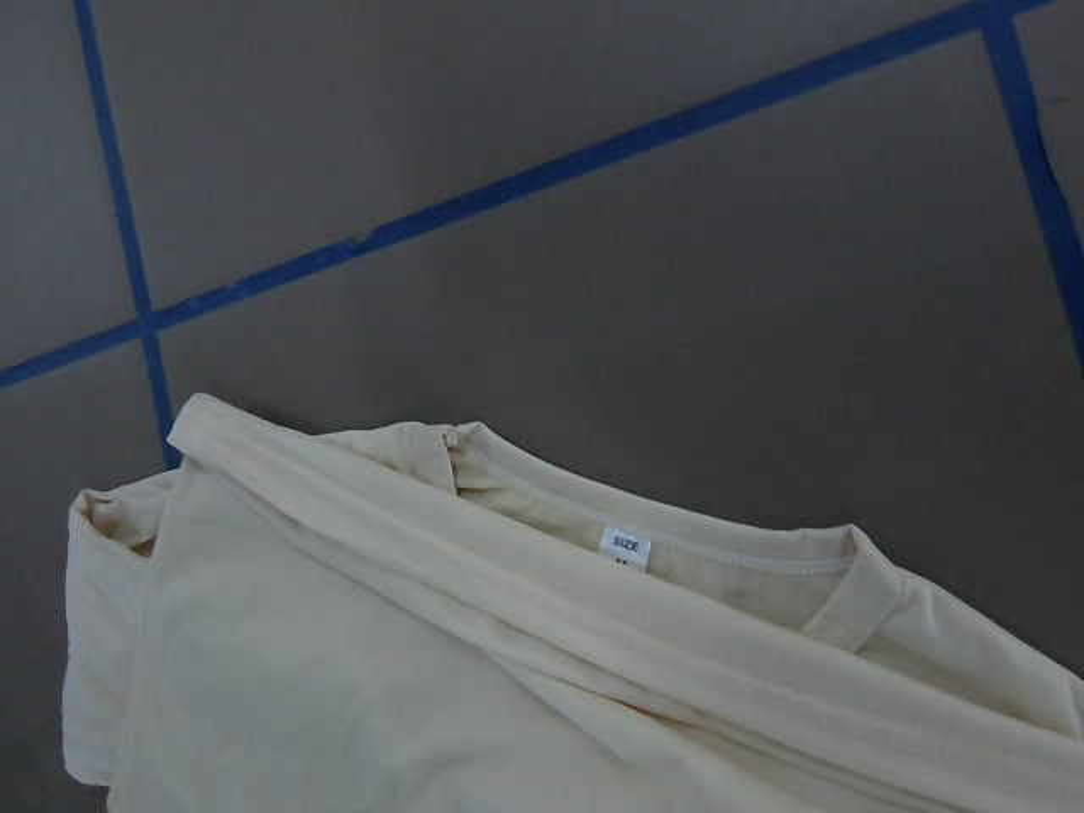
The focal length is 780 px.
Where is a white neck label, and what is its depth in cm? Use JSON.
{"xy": [625, 547], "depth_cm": 31.0}
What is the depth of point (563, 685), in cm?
31.6
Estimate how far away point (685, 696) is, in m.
0.293
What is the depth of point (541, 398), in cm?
32.5
